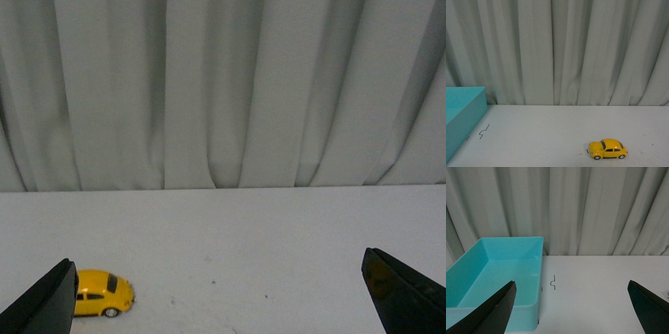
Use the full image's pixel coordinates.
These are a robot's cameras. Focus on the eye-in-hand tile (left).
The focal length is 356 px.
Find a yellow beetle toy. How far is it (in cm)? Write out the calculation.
Position in the image: (104, 293)
Opposite edges: (104, 271), (104, 315)
Span in the image = 315 - 271 = 44 px
Actual span: about 4.5 cm
Distance = focal length * actual span / span in the image = 356 * 4.5 / 44 = 36.4 cm
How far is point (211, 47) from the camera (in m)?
0.443
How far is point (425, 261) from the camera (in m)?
0.500
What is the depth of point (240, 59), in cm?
47.0
